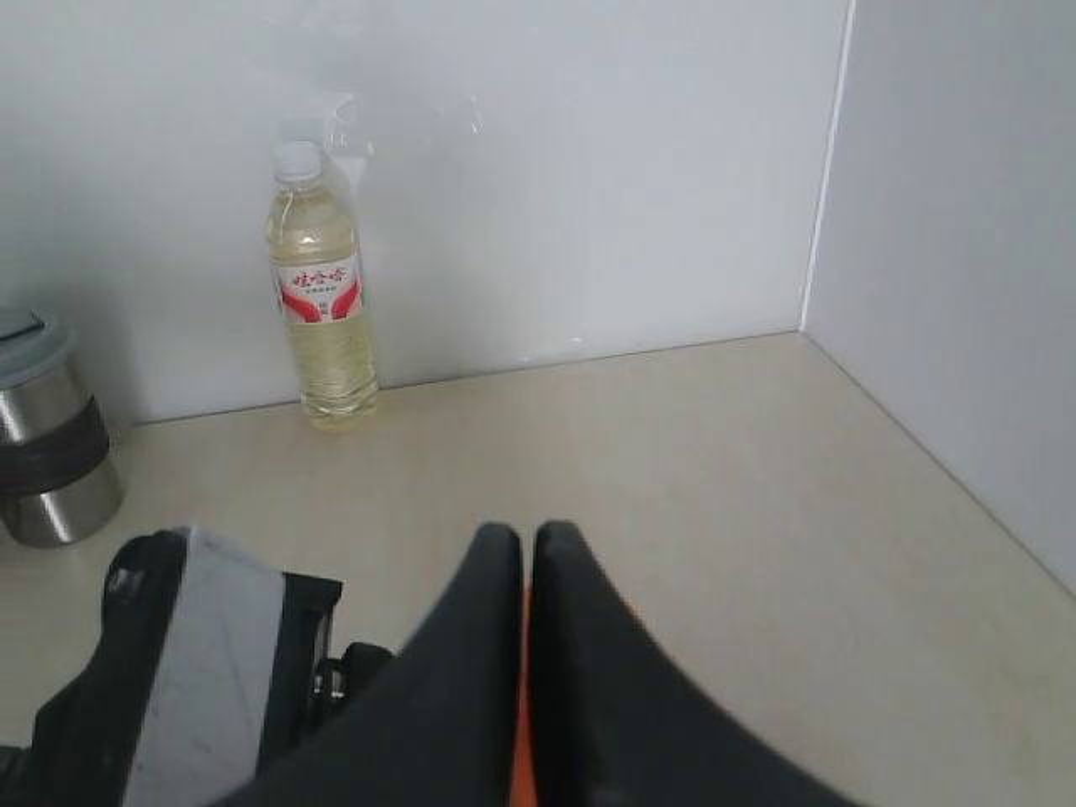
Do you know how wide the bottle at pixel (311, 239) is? 56 mm.
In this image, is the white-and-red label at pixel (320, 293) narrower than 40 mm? No.
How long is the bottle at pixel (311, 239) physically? 207 mm.
